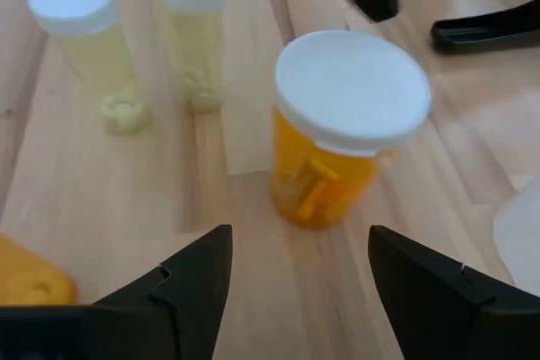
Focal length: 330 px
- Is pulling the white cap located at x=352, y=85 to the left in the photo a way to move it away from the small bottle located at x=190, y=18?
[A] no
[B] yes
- A
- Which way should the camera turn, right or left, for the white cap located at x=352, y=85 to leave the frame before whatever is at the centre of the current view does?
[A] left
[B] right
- A
